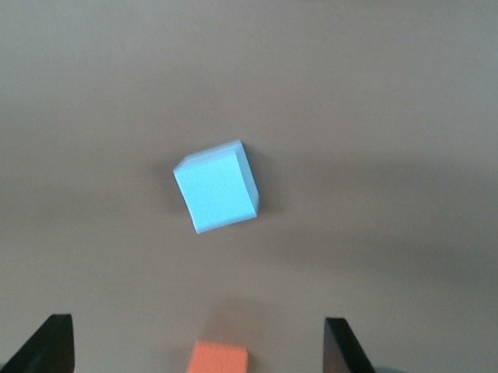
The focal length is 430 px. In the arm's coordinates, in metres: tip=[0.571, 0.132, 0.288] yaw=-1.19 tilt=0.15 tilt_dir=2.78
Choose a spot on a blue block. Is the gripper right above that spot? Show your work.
Blue block: pixel (214, 176)
Spot straight below the gripper: (241, 183)
Gap right in the picture ≈ -0.024 m
Gap up in the picture ≈ 0.007 m
Picture right, in the arm's axes = (cos(yaw), sin(yaw)) = (cos(-1.19), sin(-1.19)) = (0.372, -0.928)
Picture up, in the arm's axes = (-sin(yaw), cos(yaw)) = (0.928, 0.372)
Move = gap right × picture right + gap up × picture up = -0.024 × (0.372, -0.928) + 0.007 × (0.928, 0.372) = (-0.002, 0.025) m
Goal = tip + move = (0.571, 0.132) + (-0.002, 0.025) = (0.569, 0.157) m
Distance to move = √((-0.002)² + 0.025²) = 0.025 m
Lined up (within 0.02 m)? 0.025 ≥ 0.02, so no
